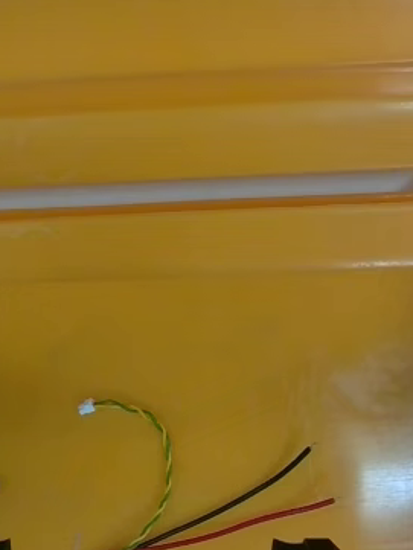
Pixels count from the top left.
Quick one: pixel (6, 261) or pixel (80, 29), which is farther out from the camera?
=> pixel (80, 29)
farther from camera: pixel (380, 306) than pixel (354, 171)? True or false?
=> true
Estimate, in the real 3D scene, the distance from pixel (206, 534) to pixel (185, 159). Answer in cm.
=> about 16.8 centimeters
